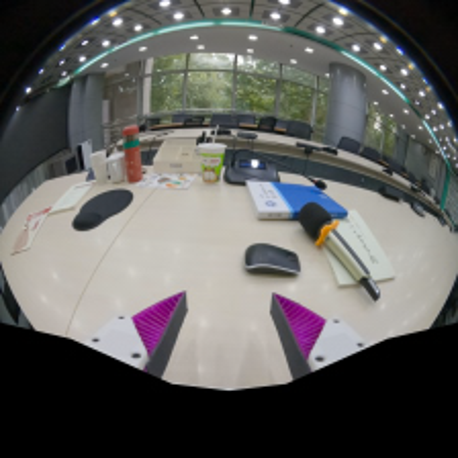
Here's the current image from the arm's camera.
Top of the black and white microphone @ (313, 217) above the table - 7 centimeters
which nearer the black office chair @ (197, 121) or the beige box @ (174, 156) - the beige box
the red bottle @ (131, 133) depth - 50 centimeters
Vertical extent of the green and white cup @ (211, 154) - 14 centimeters
